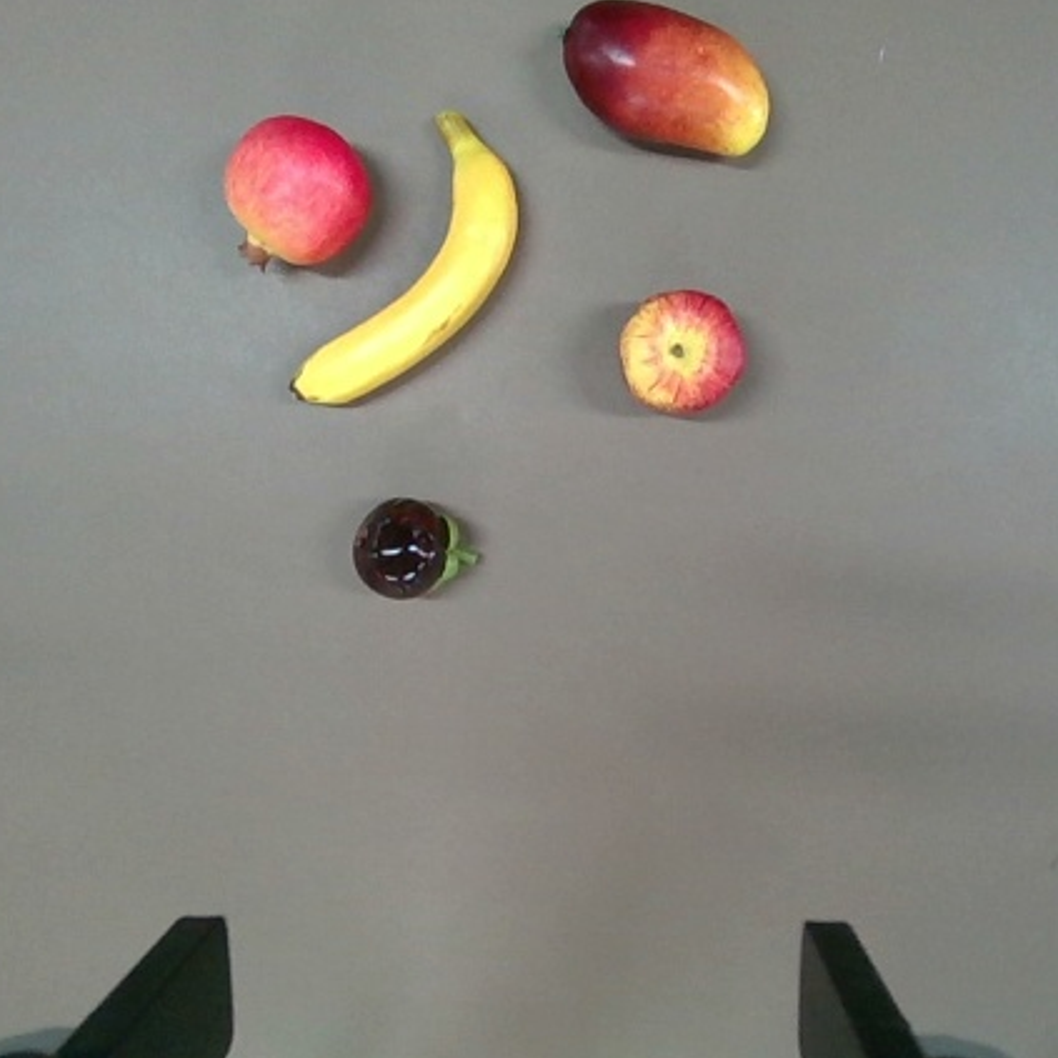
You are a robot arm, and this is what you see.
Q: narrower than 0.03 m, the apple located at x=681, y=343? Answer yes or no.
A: No
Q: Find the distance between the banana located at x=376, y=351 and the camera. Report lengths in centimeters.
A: 57.5 cm
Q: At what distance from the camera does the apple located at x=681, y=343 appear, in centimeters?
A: 54.1 cm
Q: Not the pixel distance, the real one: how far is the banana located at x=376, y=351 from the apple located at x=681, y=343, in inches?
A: 7.1 in
